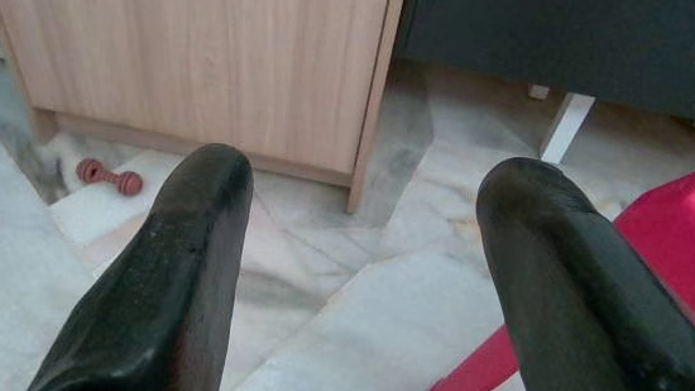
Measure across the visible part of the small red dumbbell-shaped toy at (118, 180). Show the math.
Real size ≈ 11.3 cm
Edges: (78, 166), (142, 188)
Apparent size = √((142 − 78)² + (188 − 166)²) = 68 px
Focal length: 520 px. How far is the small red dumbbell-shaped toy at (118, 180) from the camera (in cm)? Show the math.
Distance from the camera = focal length × real size ÷ apparent size = 520 × 11.3 ÷ 68 = 86.4 cm
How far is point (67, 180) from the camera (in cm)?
83.6
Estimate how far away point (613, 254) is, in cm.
6.7
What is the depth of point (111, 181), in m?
0.83
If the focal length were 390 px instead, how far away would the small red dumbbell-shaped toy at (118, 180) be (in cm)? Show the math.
Distance from the camera = focal length × real size ÷ apparent size = 390 × 11.3 ÷ 68 = 64.8 cm
